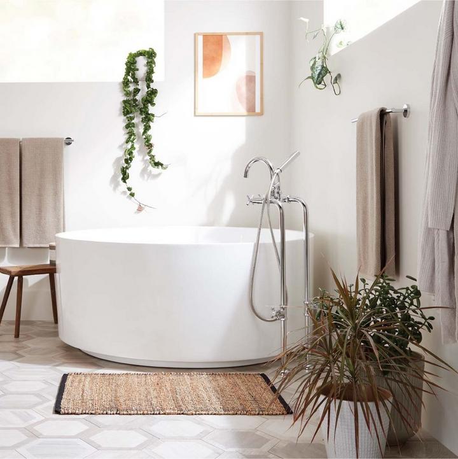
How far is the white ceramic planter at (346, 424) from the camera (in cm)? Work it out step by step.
Opposite edges: (367, 387), (367, 458)
Real size ≈ 21.7 cm
Apparent size = 458 − 387 = 71 px
Focal length ≈ 600 px
Distance = focal length × real size ÷ apparent size = 600 × 21.7 ÷ 71 = 183.4 cm
